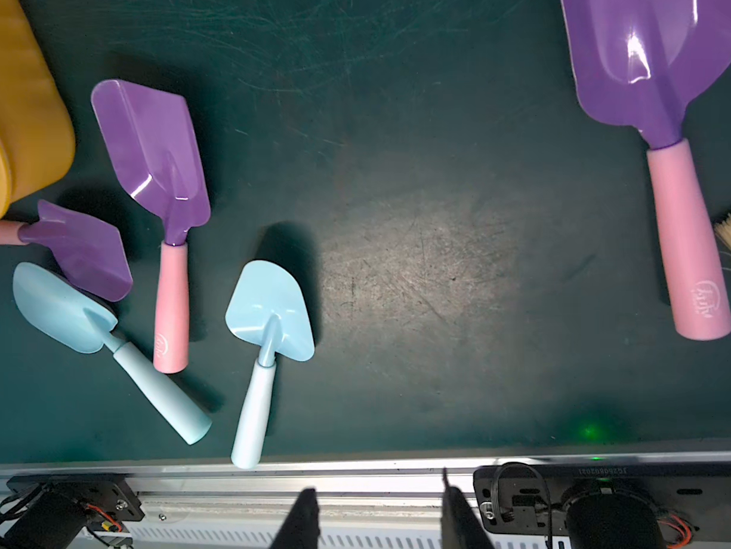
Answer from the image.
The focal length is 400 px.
Input: If the purple shovel seen at (655, 9) and the blue shovel seen at (265, 316) swapped places, on which side of the blue shovel seen at (265, 316) would the purple shovel seen at (655, 9) then be in the image, right or left?
Output: left
Input: Suppose a hand passes sideways just in front of the lens, blocking the blue shovel seen at (265, 316) earlier than the purple shovel seen at (655, 9). From which side, left or right, did it enter?
Output: left
Input: Does a band rising from the image's bottom edge touch the blue shovel seen at (265, 316) before it touches the purple shovel seen at (655, 9)?
Output: yes
Input: Which wording, farther from or closer to, turns 'the blue shovel seen at (265, 316) is ___ the lens than the purple shovel seen at (655, 9)' into a correct statement?
Output: farther from
